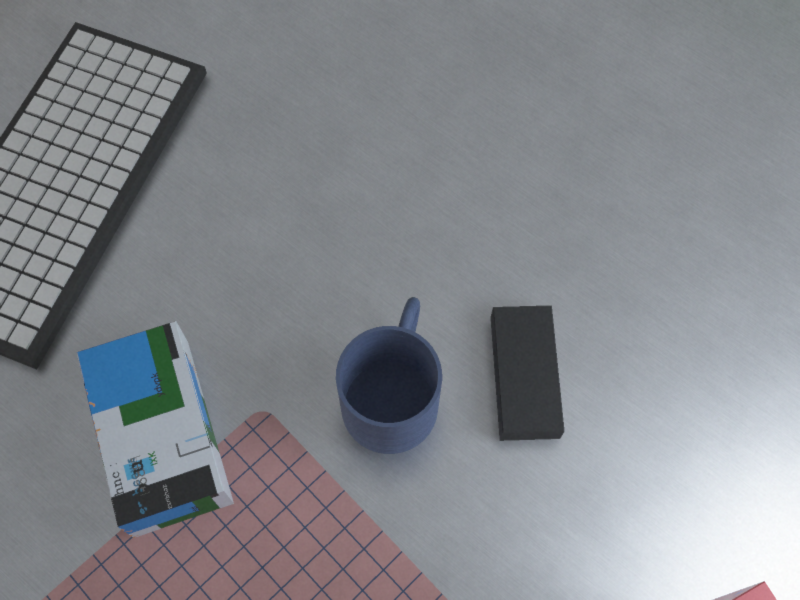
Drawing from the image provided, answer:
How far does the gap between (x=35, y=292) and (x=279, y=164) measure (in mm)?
226

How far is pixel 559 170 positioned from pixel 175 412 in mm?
380

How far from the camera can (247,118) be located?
86.0 centimetres

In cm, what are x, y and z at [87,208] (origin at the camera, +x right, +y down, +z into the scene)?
(-25.7, -7.5, 80.6)

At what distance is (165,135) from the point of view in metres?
0.84

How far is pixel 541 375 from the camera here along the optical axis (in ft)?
2.44

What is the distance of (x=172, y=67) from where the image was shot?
860mm

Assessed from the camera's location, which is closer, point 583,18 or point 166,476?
point 166,476

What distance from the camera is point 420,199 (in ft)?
2.72

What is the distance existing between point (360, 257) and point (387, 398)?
12.4cm

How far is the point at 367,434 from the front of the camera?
705 mm

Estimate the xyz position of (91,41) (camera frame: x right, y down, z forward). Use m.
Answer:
(-0.275, -0.231, 0.874)

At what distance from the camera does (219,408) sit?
75.8cm

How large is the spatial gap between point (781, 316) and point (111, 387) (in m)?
0.53

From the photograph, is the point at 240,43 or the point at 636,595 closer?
the point at 636,595

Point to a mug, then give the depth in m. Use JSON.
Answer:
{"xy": [390, 385], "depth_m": 0.761}

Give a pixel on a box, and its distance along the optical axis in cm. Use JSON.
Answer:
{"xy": [526, 373], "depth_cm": 74.5}

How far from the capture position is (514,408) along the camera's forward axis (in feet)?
2.41

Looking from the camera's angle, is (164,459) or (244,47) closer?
(164,459)
